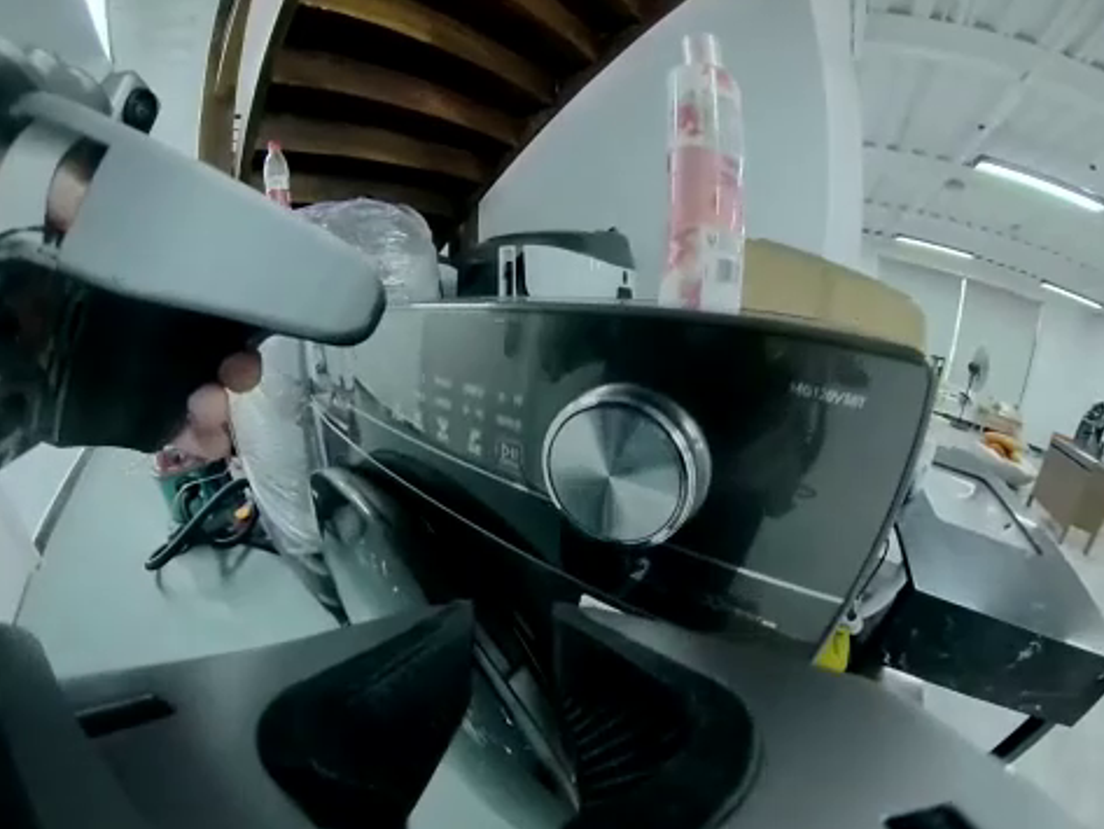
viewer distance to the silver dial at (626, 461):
13 centimetres
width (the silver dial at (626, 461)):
6 centimetres
